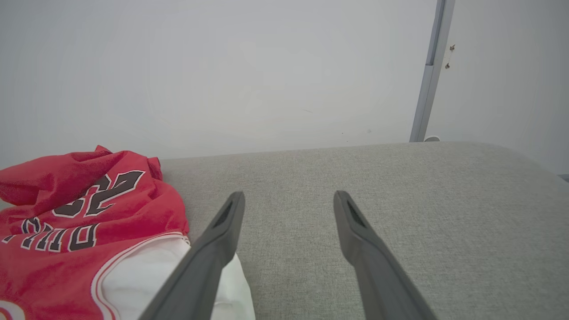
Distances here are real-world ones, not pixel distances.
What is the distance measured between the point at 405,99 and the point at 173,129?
0.56m

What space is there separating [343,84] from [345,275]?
40.5 centimetres

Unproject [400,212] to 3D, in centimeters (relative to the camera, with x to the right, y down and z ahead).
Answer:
(12.9, 5.9, 24.3)

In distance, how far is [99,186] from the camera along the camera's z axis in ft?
0.96

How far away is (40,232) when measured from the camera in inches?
9.19

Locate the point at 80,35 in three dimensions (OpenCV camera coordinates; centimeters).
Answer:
(-42.9, -26.0, 45.1)

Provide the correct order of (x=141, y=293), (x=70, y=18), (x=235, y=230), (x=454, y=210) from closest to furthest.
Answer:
(x=235, y=230), (x=141, y=293), (x=454, y=210), (x=70, y=18)

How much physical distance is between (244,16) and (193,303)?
0.49 m

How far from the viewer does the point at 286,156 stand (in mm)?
378

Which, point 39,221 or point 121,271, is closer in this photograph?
point 121,271

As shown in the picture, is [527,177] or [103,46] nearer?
[527,177]

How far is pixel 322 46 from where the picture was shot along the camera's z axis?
1.476 ft

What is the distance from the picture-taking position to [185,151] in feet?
1.93

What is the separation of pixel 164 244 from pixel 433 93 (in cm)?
63.3

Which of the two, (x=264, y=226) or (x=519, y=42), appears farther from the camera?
(x=519, y=42)

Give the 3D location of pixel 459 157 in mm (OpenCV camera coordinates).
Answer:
(269, -2, 335)

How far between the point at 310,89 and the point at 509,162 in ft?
1.19

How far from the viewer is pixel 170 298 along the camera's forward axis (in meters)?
0.06

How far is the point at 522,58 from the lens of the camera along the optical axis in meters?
0.49

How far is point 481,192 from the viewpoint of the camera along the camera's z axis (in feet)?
0.86

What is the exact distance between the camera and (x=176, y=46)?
1.501ft

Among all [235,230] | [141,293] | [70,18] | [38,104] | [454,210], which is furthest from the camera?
[38,104]

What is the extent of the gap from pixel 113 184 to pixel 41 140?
55.0 centimetres
